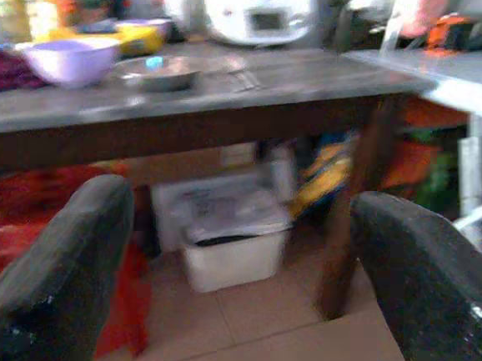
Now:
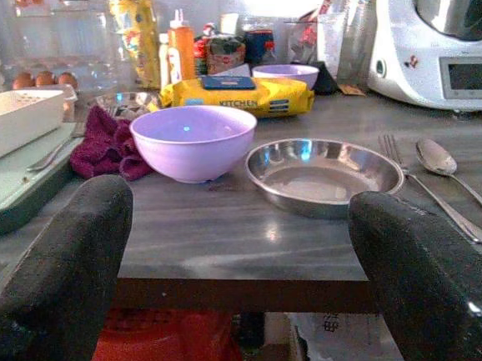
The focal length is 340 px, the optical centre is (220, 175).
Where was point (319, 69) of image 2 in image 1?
[168, 22]
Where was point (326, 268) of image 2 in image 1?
[161, 108]
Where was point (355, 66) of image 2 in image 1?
[196, 20]
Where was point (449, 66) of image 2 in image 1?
[254, 15]
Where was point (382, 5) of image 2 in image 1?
out of view
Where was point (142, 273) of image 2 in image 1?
[54, 124]
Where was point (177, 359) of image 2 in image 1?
hidden
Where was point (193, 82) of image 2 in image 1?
[66, 29]
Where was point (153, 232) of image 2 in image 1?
[56, 106]
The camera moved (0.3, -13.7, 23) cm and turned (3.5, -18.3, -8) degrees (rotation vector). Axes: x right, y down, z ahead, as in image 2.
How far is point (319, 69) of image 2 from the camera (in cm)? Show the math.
Same point in image 1: (168, 22)
Lens distortion: small
Corrected for the turn = (168, 22) rotated by (-3.5, 18.3, 8) degrees = (297, 47)
Disparity in x = 297 - 319 = -22 px
Pixels from centre = 297 - 220 = 77 px
Depth = (focal length * move right - pixels from centre * move ahead) / disparity = (340 * 0.3 - 77 * 23) / (-22) = (102 - 1771) / (-22) = -1669 / (-22) = 75.9 cm
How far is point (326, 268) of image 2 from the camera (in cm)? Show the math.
Same point in image 1: (161, 108)
Lens distortion: small
Corrected for the turn = (161, 108) rotated by (-3.5, 18.3, 8) degrees = (279, 130)
Disparity in y = 130 - 268 = -138 px
Pixels from centre = 130 - 175 = -45 px
Depth = (focal length * move down - pixels from centre * move ahead) / disparity = (340 * (-13.7) - (-45) * 23) / (-138) = (-4658 - (-1035)) / (-138) = -3623 / (-138) = 26.3 cm
